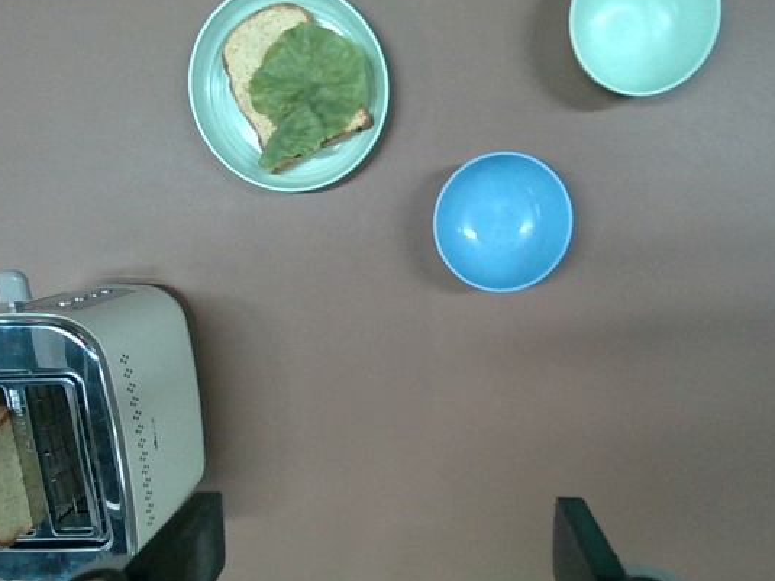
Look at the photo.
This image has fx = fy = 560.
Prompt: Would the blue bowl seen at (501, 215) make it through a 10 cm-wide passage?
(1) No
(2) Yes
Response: 1

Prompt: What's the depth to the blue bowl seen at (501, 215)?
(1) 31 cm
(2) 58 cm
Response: 2

